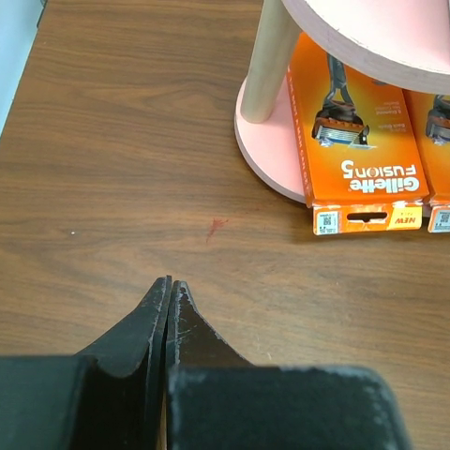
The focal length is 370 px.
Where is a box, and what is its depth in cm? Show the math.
Pixel: (365, 182)
Edges: (297, 141), (410, 122)
Size in pixels = sqrt((410 - 297)^2 + (141 - 122)^2) = 115 px
Actual size: about 10.3 cm
Distance = focal length * actual size / size in pixels = 370 * 10.3 / 115 = 33.1 cm
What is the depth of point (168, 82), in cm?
40.0
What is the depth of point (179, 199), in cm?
36.0
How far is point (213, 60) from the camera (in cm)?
40.9
